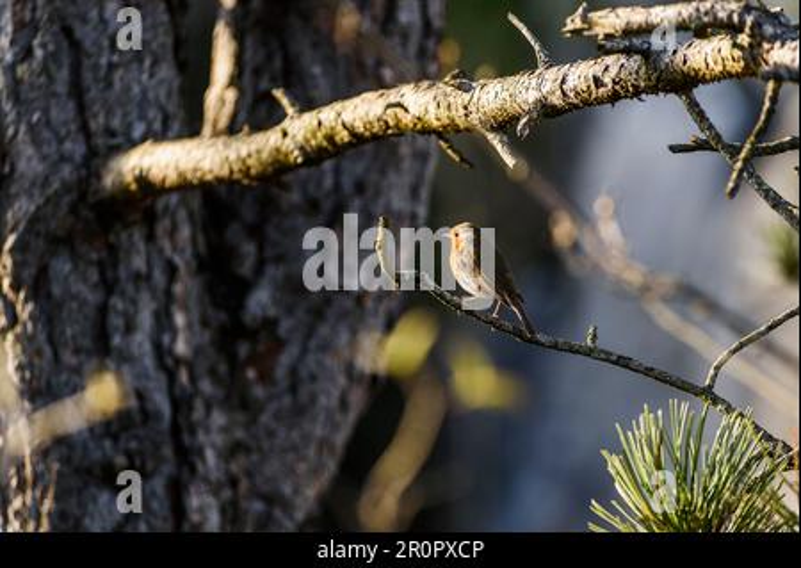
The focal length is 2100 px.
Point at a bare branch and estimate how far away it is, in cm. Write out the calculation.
Position in the image: (433, 116)
Edge pixels: (102, 180), (796, 41)
Size in pixels = √((796 - 102)² + (180 - 41)²) = 708 px
Actual size ≈ 73.2 cm
Depth = focal length · actual size / size in pixels = 2100 · 73.2 / 708 = 217.1 cm
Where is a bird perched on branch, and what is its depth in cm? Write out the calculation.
Position in the image: (481, 280)
Edge pixels: (451, 228), (533, 333)
Size in pixels = √((533 - 451)² + (333 - 228)²) = 133 px
Actual size ≈ 13.3 cm
Depth = focal length · actual size / size in pixels = 2100 · 13.3 / 133 = 210.0 cm
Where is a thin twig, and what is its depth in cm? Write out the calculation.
Position in the image: (597, 357)
Edge pixels: (401, 278), (792, 449)
Size in pixels = √((792 - 401)² + (449 - 278)²) = 427 px
Actual size ≈ 38.5 cm
Depth = focal length · actual size / size in pixels = 2100 · 38.5 / 427 = 189.3 cm
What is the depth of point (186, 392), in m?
2.829
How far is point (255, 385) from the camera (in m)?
2.955
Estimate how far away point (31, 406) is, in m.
2.695
